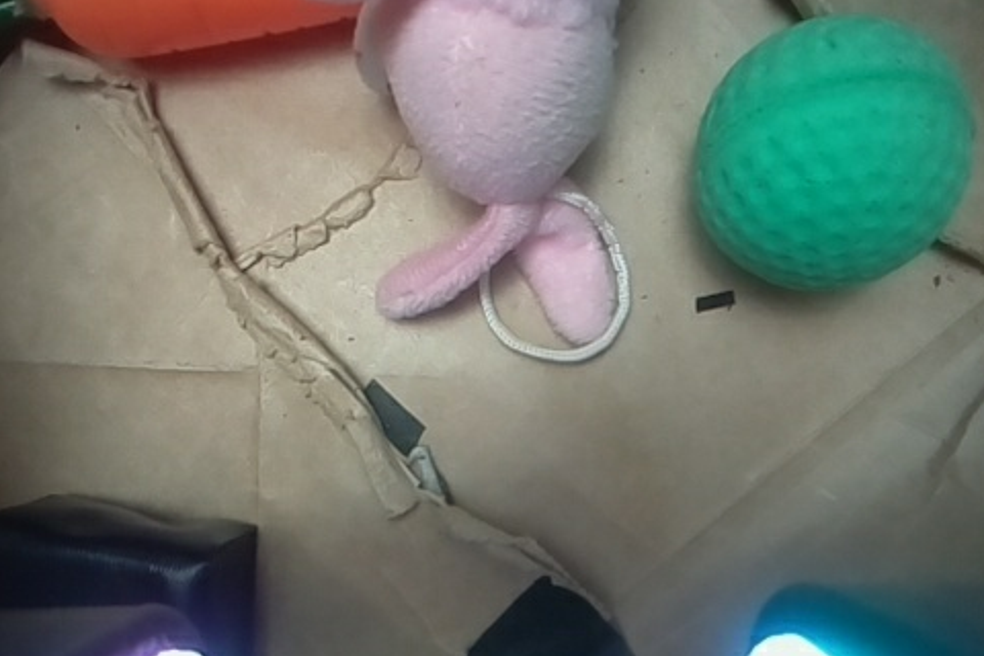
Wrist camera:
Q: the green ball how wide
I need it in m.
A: 0.038 metres
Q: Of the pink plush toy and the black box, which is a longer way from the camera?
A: The black box
